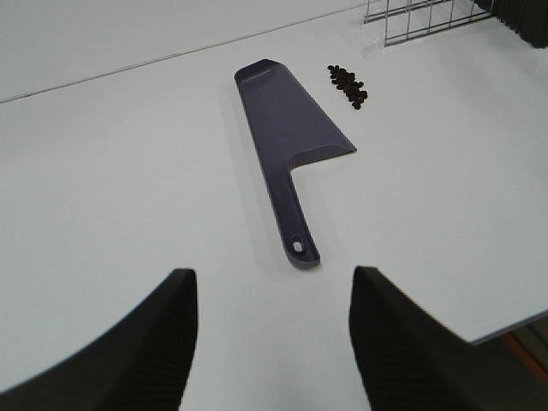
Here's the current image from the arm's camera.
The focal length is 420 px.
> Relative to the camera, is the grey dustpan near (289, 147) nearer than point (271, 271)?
No.
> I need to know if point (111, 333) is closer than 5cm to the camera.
No.
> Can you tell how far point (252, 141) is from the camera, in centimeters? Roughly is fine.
54cm.
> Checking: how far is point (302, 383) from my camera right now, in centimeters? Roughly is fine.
35cm.
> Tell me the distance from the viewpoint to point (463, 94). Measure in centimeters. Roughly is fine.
56cm.
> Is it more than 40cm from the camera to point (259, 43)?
Yes.
